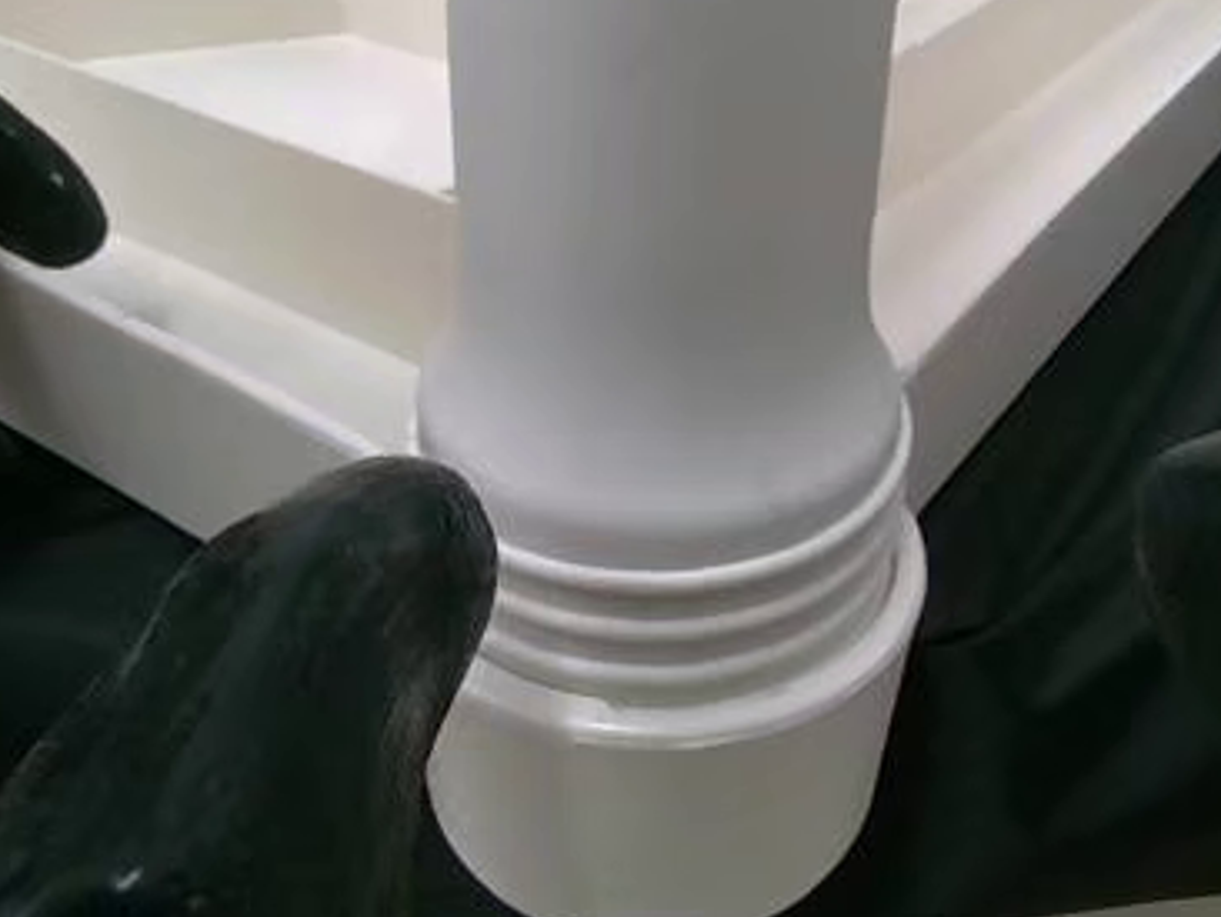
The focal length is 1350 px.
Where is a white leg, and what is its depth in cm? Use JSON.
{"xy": [662, 395], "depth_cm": 11.9}
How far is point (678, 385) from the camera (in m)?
0.12
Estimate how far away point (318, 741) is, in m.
0.07
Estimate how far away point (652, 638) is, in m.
0.12
